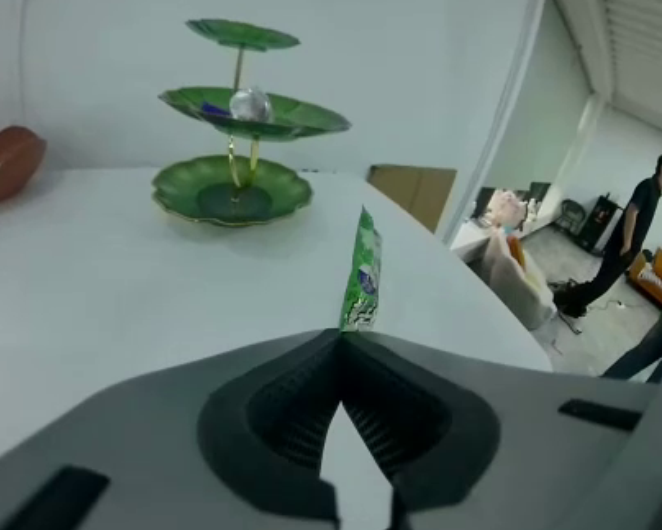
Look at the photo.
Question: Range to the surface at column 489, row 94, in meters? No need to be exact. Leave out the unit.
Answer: 0.93

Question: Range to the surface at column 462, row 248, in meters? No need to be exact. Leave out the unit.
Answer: 1.91

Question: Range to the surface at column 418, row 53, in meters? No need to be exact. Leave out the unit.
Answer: 0.64

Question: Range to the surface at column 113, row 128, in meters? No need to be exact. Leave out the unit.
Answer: 0.42

